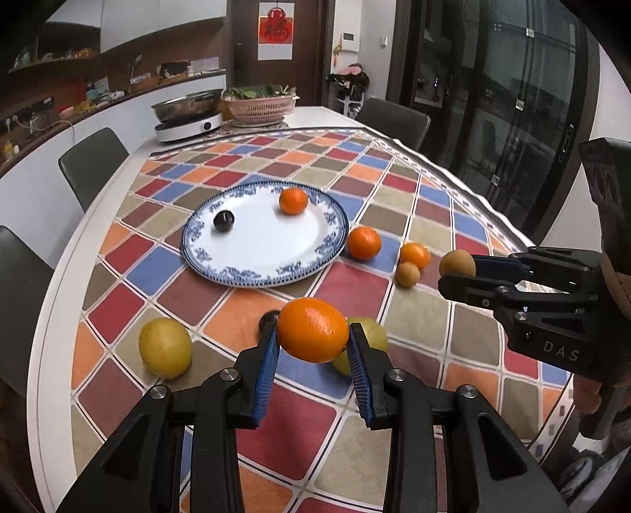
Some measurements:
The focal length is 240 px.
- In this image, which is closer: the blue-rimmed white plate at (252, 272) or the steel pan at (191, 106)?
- Looking at the blue-rimmed white plate at (252, 272) and the steel pan at (191, 106), what sits nearer the lens is the blue-rimmed white plate.
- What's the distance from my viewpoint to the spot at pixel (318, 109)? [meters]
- The spot at pixel (318, 109) sits 0.999 m from the camera.
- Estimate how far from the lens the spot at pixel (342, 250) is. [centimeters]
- The spot at pixel (342, 250) sits 29.0 cm from the camera.
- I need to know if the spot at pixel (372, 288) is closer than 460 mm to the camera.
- yep
